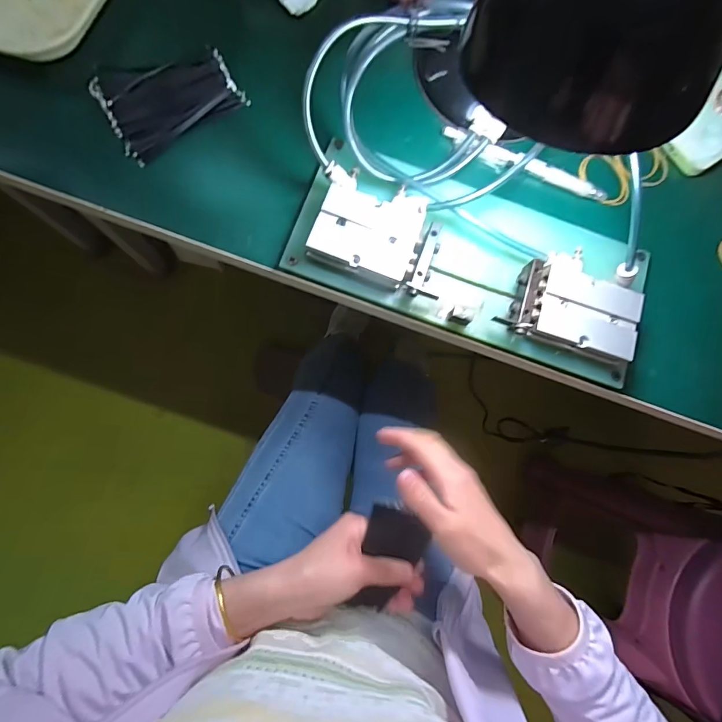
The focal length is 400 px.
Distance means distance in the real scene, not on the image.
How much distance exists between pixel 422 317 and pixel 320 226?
0.337 feet

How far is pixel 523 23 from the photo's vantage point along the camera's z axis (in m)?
0.165

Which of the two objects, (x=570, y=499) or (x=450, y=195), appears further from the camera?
(x=570, y=499)

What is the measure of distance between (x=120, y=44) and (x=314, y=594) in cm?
48.2

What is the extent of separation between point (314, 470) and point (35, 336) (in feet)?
4.462

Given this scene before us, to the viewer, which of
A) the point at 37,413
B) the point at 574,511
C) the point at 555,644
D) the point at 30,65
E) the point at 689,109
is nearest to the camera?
the point at 689,109

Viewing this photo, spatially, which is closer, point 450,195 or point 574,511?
point 450,195

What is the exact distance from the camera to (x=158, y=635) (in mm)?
293

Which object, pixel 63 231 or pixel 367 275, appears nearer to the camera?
pixel 367 275

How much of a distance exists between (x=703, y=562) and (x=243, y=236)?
2.442ft

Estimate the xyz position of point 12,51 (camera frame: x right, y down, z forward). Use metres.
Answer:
(-0.270, -0.240, 0.312)

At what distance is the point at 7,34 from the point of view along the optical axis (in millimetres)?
317

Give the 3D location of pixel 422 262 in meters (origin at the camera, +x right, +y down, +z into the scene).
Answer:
(0.045, -0.072, 0.297)

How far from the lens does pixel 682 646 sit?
1.830 feet

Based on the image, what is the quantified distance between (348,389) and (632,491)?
0.675 m

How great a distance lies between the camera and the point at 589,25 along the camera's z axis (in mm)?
158

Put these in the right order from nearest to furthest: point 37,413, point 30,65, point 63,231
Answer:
point 30,65, point 63,231, point 37,413

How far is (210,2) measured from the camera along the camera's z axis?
0.387 metres

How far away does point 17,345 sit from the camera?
4.463ft

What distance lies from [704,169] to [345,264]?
0.333m

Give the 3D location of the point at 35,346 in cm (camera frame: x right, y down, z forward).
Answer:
(-113.5, -5.1, 140.4)

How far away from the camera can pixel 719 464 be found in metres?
1.135

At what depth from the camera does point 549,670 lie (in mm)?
287
